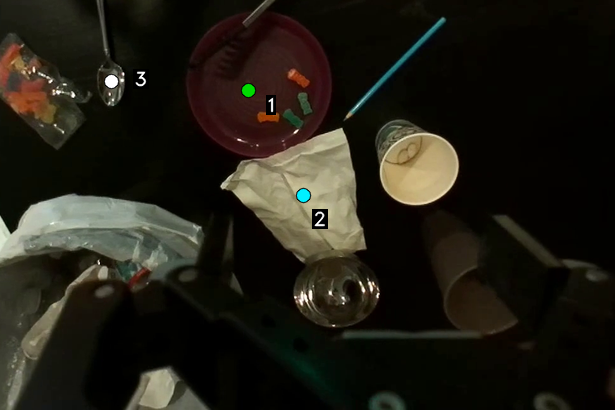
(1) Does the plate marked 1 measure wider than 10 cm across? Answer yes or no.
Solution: yes
